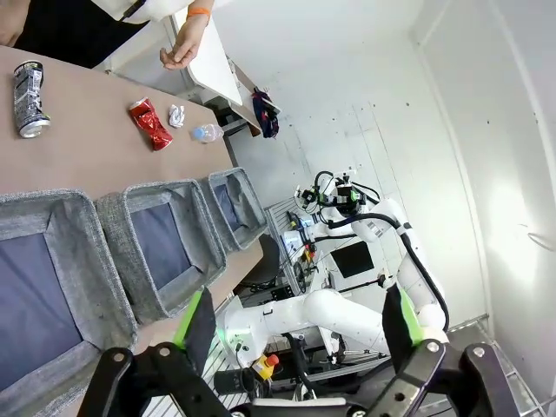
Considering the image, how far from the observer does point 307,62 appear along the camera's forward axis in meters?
3.387

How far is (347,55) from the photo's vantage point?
128.98 inches

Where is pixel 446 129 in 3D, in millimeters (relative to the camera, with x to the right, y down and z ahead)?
(1894, -964, 3208)

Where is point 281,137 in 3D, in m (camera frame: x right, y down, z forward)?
(-0.006, -0.884, 3.602)

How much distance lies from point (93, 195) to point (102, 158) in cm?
8.5

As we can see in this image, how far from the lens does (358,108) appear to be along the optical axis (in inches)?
132.77

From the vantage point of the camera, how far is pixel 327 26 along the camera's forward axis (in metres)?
2.698

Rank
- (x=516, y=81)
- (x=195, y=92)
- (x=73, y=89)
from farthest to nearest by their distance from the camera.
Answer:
1. (x=516, y=81)
2. (x=195, y=92)
3. (x=73, y=89)

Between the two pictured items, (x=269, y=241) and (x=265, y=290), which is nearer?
(x=269, y=241)

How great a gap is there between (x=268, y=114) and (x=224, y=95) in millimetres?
1351

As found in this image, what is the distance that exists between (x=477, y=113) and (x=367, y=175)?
1.440 metres

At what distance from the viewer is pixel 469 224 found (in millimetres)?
3327

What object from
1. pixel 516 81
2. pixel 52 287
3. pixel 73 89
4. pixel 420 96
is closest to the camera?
pixel 52 287

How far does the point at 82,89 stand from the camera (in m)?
0.490

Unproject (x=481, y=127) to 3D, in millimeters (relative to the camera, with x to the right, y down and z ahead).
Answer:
(1845, -796, 2425)

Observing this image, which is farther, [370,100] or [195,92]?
[370,100]

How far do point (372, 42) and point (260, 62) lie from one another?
51.68 inches

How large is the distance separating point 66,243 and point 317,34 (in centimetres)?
313.8

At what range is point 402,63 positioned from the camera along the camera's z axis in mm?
3172

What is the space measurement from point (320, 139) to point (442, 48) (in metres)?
1.711

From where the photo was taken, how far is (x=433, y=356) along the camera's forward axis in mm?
85

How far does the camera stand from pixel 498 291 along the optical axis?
2.971 meters
